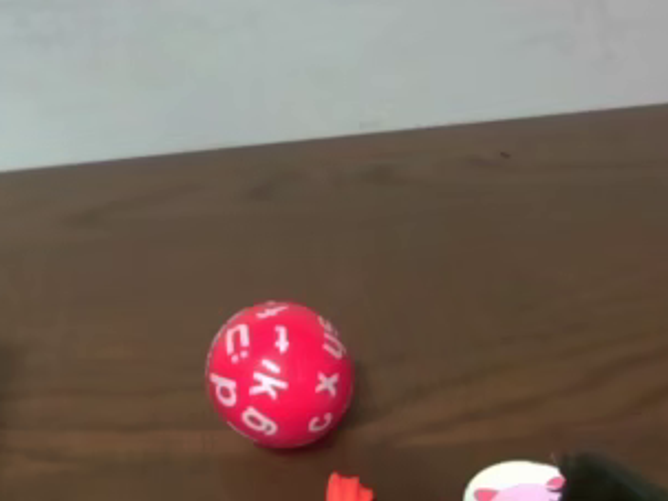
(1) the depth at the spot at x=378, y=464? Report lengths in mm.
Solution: Its depth is about 313mm.
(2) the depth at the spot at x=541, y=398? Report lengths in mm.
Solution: Its depth is about 346mm.
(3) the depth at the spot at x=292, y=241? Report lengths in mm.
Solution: Its depth is about 473mm.
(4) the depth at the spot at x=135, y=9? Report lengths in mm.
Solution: Its depth is about 537mm.
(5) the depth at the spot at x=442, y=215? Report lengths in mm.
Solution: Its depth is about 493mm.
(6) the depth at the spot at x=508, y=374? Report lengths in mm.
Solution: Its depth is about 361mm.
